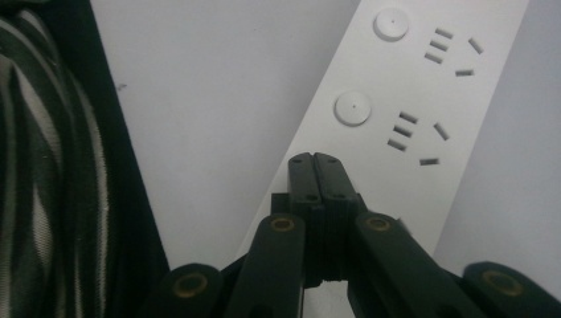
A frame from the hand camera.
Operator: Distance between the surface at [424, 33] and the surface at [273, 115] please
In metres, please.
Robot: My estimate is 0.078 metres.
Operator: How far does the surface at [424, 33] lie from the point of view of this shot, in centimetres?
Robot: Roughly 12.5 centimetres.
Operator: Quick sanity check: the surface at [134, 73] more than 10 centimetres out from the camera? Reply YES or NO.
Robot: YES
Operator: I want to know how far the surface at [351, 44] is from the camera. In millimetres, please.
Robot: Roughly 124 millimetres.
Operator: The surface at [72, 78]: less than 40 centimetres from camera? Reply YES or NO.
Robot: YES
